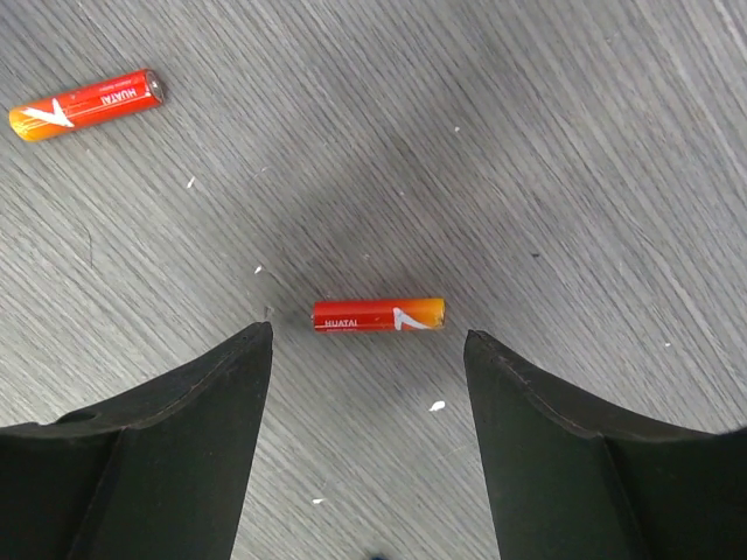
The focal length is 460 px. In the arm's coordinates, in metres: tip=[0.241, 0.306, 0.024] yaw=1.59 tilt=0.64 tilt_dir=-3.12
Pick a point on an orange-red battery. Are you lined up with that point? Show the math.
Orange-red battery: pixel (114, 98)
Spot straight below the gripper: (366, 334)
Offset right in the picture: about -0.073 m
Offset up in the picture: about 0.072 m
Picture right, in the arm's axes = (cos(yaw), sin(yaw)) = (cos(1.59), sin(1.59)) = (-0.019, 1.000)
Picture up, in the arm's axes = (-sin(yaw), cos(yaw)) = (-1.000, -0.019)
Move = offset right * picture right + offset up * picture up = -0.073 * (-0.019, 1.000) + 0.072 * (-1.000, -0.019) = (-0.071, -0.074) m
Target = tip + move = (0.241, 0.306) + (-0.071, -0.074) = (0.170, 0.232) m
Length of the move = sqrt((-0.071)^2 + (-0.074)^2) = 0.103 m
Lined up (within 0.02 m)? 0.103 >= 0.02, so no
